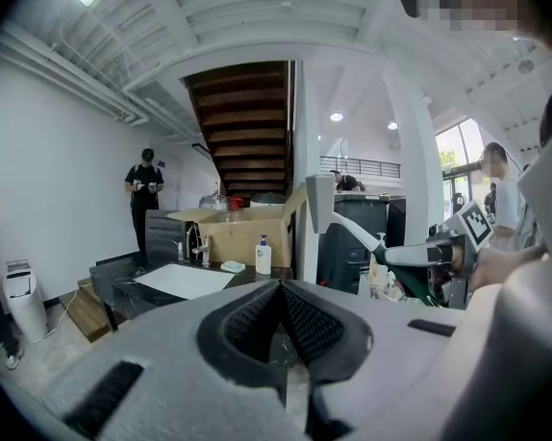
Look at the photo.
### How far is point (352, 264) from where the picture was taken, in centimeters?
Maybe 107.9cm.

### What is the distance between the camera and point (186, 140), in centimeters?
Close to 266.4cm.

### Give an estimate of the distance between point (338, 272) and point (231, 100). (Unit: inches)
I get 88.9in.

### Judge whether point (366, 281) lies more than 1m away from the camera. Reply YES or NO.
NO

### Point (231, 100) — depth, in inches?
Point (231, 100) sits about 57.3in away.

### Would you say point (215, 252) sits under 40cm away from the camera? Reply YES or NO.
NO

